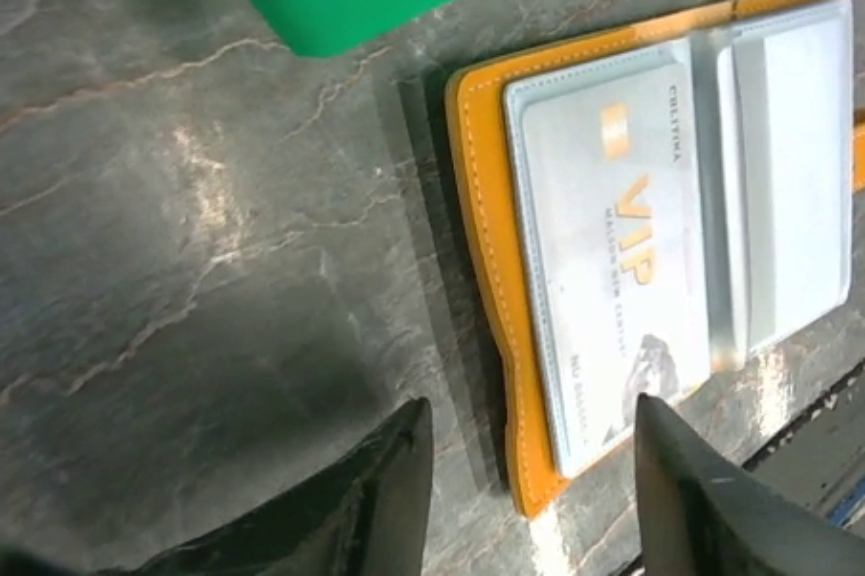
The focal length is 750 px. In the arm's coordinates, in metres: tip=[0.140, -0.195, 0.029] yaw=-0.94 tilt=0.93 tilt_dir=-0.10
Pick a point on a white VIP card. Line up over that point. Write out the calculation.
White VIP card: at (603, 132)
Spot straight below the gripper: (460, 388)
Error right in the image ≈ 0.032 m
Error up in the image ≈ 0.055 m
Image right, in the arm's axes = (cos(yaw), sin(yaw)) = (cos(-0.94), sin(-0.94)) = (0.590, -0.808)
Image up, in the arm's axes = (-sin(yaw), cos(yaw)) = (0.808, 0.590)
Move = error right × image right + error up × image up = 0.032 × (0.590, -0.808) + 0.055 × (0.808, 0.590) = (0.063, 0.007) m
New position = tip + move = (0.140, -0.195) + (0.063, 0.007) = (0.203, -0.188) m
Length of the move = √(0.063² + 0.007²) = 0.063 m
Lined up before moving (within 0.02 m)? 0.063 ≥ 0.02, so no
